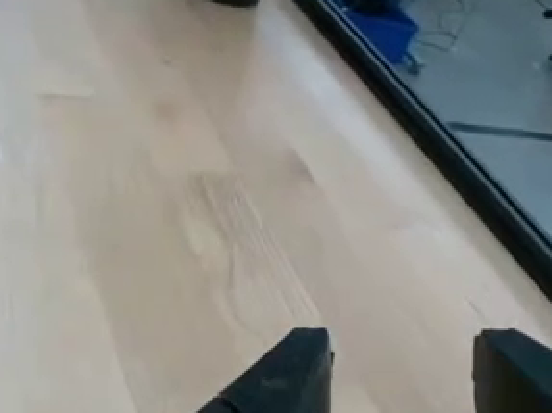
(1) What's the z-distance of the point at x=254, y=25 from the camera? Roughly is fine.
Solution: ~51cm
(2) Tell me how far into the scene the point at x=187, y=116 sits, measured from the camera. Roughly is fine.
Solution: ~37cm
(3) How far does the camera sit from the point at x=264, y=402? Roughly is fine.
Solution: ~7cm
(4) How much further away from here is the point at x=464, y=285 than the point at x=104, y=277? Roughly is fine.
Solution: ~8cm
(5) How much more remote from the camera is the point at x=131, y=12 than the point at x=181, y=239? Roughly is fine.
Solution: ~16cm
